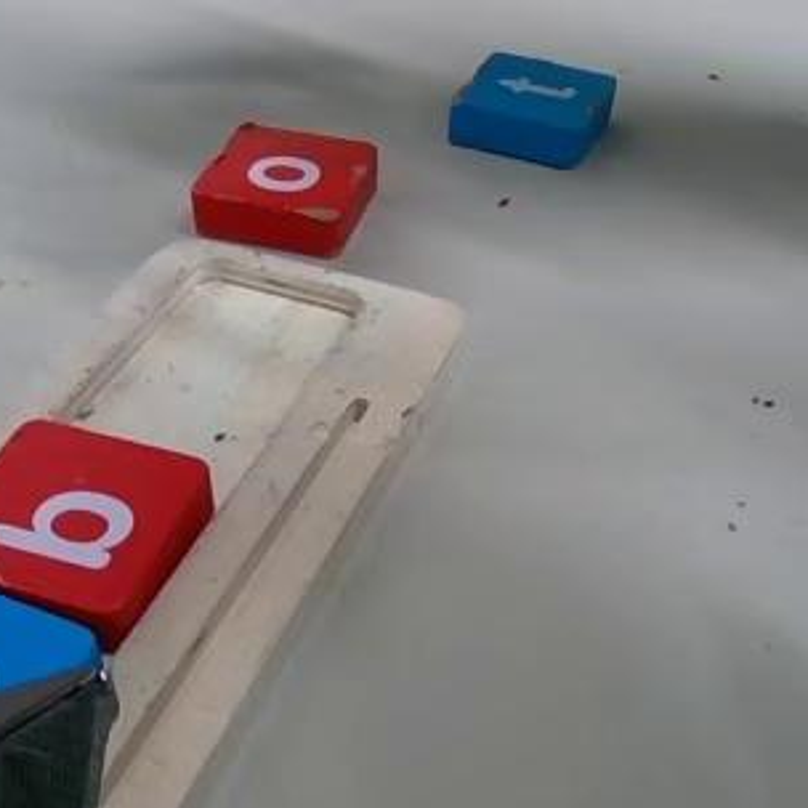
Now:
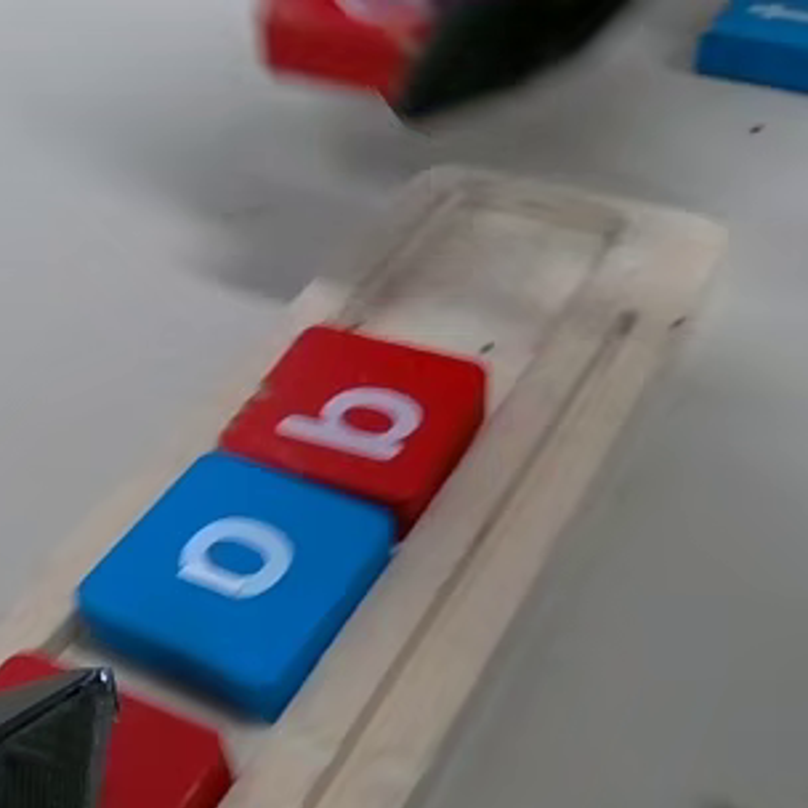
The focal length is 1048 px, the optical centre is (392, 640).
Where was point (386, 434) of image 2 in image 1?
[98, 541]
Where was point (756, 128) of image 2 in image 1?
[504, 202]
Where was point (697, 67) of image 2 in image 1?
[448, 137]
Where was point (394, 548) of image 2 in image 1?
[104, 663]
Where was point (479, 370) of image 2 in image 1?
[203, 466]
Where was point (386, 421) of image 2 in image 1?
[99, 526]
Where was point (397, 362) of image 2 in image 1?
[116, 460]
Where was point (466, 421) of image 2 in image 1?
[184, 522]
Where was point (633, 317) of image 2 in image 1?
[366, 405]
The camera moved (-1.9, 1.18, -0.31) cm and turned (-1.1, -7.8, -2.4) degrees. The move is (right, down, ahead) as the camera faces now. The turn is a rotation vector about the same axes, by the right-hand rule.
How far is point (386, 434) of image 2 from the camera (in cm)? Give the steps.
In image 1: (98, 541)
Lens distortion: small
With the camera's turn undone = (98, 541) rotated by (1.1, 7.8, 2.4) degrees = (251, 515)
Parallax in x = 251 − 386 = -135 px
Pixels from centre = 251 − 392 = -141 px
Depth = (focal length × move right − pixels from centre × move ahead) / parallax = (1048 × (-1.9) − (-141) × (-0.31)) / (-135) = (-1991.2 − 43.71) / (-135) = -2034.91 / (-135) = 15.1 cm
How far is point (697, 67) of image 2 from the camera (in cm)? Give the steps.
In image 1: (448, 137)
Lens distortion: too large to triangulate
Depth ≈ 22.8 cm
